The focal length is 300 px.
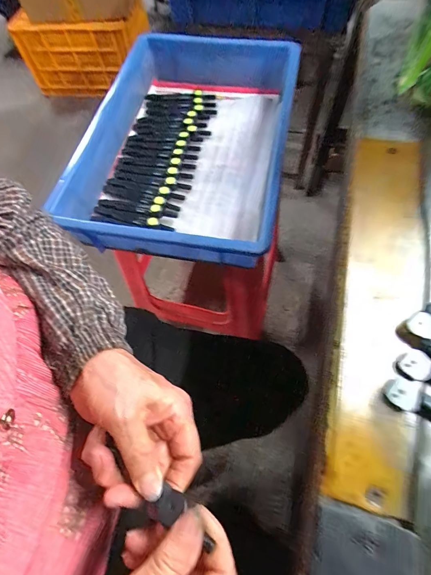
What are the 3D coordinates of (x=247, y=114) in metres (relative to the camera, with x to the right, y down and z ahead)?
(0.061, -0.331, 0.577)

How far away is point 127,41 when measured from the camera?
1.400m

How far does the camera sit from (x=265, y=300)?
0.725 m

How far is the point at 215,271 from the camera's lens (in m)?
0.890

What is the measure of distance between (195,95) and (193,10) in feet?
1.309

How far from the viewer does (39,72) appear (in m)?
1.520

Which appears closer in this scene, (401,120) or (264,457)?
(401,120)

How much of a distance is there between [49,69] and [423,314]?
1.936 metres

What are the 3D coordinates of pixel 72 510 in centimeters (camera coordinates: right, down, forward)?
(-11.0, 17.0, 23.3)

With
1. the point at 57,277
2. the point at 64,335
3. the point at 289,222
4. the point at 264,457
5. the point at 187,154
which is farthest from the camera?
the point at 289,222

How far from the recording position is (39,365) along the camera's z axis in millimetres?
235

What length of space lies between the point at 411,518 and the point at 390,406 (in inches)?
2.12

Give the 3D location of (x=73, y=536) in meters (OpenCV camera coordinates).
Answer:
(-0.107, 0.187, 0.229)

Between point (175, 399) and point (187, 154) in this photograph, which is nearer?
point (175, 399)

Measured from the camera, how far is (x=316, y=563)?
147 millimetres

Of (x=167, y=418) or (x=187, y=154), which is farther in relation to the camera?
(x=187, y=154)

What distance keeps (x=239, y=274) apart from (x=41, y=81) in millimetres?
1627

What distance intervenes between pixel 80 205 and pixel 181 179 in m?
0.159

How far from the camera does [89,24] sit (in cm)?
141.2

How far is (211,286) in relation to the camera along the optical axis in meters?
0.917

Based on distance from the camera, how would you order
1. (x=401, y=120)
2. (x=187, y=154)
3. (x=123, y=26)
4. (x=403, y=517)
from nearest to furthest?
(x=403, y=517)
(x=401, y=120)
(x=187, y=154)
(x=123, y=26)

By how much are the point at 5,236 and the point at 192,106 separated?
0.445m

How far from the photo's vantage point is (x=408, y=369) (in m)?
0.184
